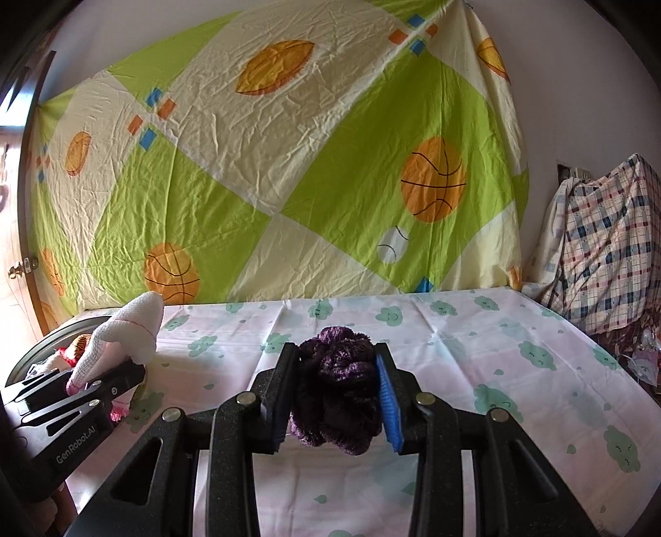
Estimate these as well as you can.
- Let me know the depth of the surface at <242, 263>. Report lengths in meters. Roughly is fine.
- The depth is 0.46m.
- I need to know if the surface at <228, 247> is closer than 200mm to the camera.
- nope
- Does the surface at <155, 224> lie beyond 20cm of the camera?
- yep
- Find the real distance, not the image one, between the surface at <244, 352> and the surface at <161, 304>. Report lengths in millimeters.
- Straight line: 169mm.
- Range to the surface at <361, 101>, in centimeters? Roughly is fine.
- I'd estimate 35cm.
